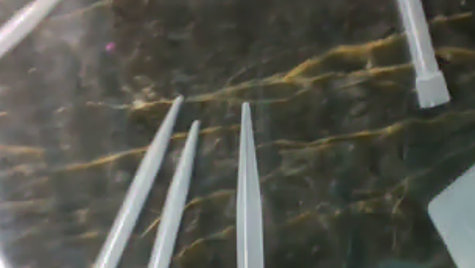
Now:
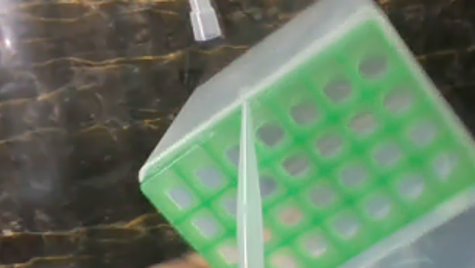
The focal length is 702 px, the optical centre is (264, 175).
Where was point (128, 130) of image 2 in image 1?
[340, 215]
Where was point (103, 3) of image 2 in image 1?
[317, 80]
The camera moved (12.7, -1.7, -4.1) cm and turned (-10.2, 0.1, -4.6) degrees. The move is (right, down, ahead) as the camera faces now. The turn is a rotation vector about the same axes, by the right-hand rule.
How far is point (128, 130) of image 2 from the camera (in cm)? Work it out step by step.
Same point in image 1: (340, 215)
Lens distortion: small
Without the rotation = (340, 215) rotated by (10.2, -0.1, 4.6) degrees = (341, 96)
Parallax in x = 341 - 128 = 213 px
Pixels from centre = 341 - 264 = 77 px
Depth = (focal length × move right - pixels from centre × move ahead) / parallax = (702 × 12.7 - 77 × (-4.1)) / 213 = (8915.4 - (-315.7)) / 213 = 9231.1 / 213 = 43.3 cm
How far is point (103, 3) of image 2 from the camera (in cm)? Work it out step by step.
Same point in image 1: (317, 80)
Lens distortion: small
Without the rotation = (317, 80) rotated by (10.2, -0.1, 4.6) degrees = (331, -47)
Parallax in x = 331 - 103 = 228 px
Pixels from centre = 331 - 264 = 67 px
Depth = (focal length × move right - pixels from centre × move ahead) / parallax = (702 × 12.7 - 67 × (-4.1)) / 228 = (8915.4 - (-274.7)) / 228 = 9190.1 / 228 = 40.3 cm
